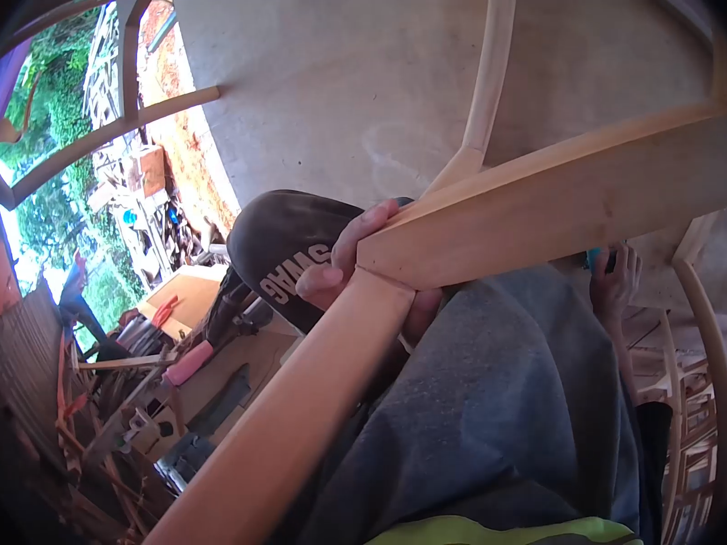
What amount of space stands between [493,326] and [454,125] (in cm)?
45.6

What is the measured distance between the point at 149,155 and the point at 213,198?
3.669 ft

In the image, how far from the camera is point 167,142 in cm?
223.4

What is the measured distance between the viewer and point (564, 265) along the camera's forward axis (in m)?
0.460

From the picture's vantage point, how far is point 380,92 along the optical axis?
470 mm

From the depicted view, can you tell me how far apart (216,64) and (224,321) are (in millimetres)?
974

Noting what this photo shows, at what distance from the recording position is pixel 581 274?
454 mm

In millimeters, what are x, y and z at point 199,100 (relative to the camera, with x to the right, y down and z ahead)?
(-534, -554, 660)

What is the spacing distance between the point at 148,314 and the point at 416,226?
280.4 centimetres

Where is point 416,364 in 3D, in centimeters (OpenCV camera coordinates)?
(2.5, 4.3, 12.5)

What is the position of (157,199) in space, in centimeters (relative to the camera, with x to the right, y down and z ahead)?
(-276.9, -95.8, 289.1)

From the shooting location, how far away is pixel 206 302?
202.3 centimetres

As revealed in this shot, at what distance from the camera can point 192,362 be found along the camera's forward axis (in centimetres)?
92.5

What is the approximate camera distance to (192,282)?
2344 mm

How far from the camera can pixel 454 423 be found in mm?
94

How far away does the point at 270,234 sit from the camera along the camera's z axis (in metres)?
0.309
